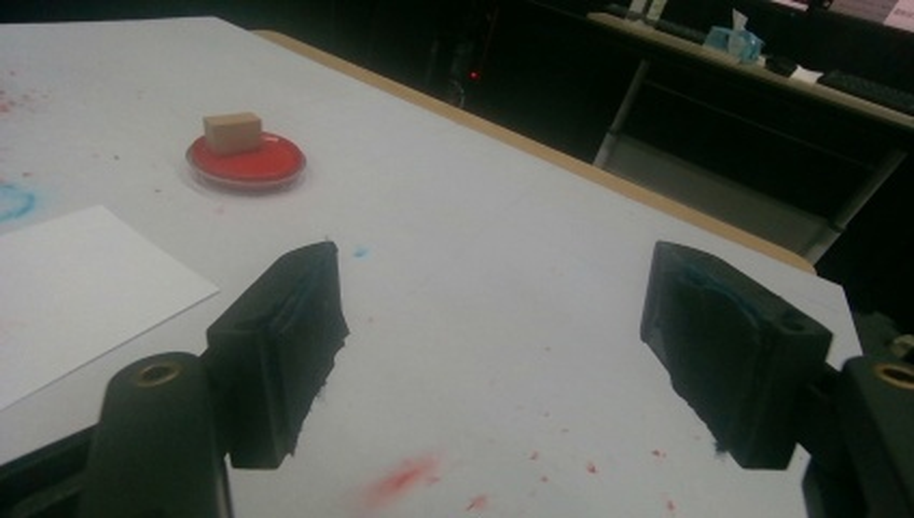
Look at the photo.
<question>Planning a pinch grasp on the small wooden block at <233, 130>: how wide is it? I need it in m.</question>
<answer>0.025 m</answer>
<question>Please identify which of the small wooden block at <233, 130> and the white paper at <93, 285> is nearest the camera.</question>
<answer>The white paper</answer>
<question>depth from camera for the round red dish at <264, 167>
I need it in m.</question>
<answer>0.327 m</answer>
